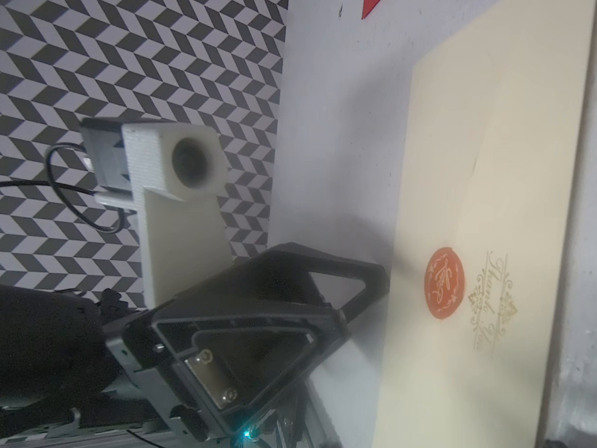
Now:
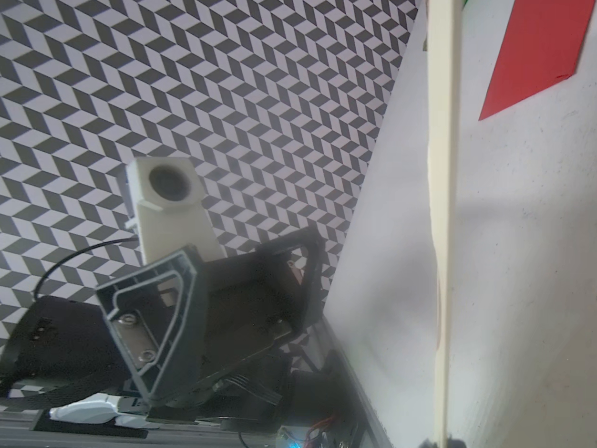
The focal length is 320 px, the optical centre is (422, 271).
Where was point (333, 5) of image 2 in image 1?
out of view
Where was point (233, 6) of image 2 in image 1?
out of view
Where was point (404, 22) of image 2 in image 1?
out of view
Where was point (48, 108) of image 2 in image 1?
out of view
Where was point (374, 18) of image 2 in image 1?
out of view
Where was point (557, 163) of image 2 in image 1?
[437, 51]
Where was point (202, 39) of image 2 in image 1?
out of view
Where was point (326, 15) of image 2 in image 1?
out of view
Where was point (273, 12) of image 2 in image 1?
out of view
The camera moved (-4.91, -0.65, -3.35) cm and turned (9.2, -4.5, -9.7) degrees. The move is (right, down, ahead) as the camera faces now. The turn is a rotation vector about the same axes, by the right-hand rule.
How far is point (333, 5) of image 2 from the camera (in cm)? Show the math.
In image 1: out of view, so can't triangulate
Estimated depth ≈ 58.8 cm
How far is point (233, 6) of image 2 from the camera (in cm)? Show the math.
In image 1: out of view, so can't triangulate
Estimated depth ≈ 52.5 cm
